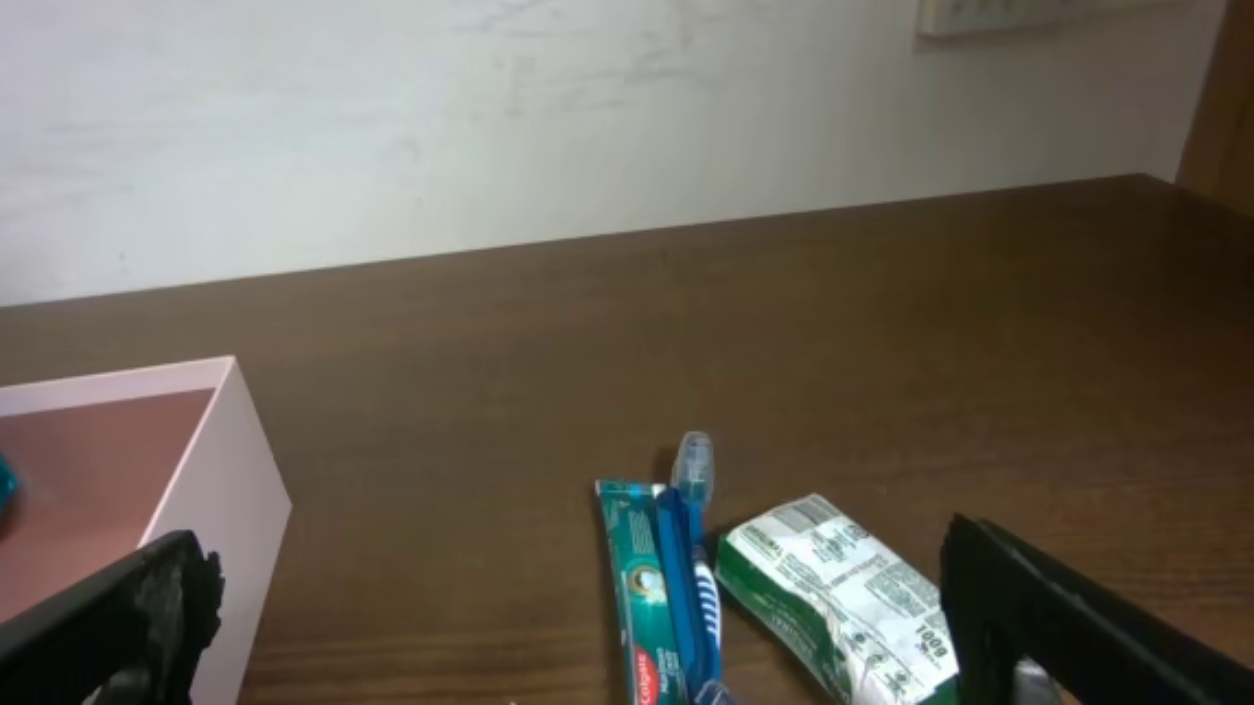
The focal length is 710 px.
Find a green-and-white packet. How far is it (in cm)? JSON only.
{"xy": [813, 574], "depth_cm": 25.7}
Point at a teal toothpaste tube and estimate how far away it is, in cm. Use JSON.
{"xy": [629, 498], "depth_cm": 32.8}
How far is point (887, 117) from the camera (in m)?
0.594
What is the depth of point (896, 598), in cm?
24.5
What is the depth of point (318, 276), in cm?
61.6
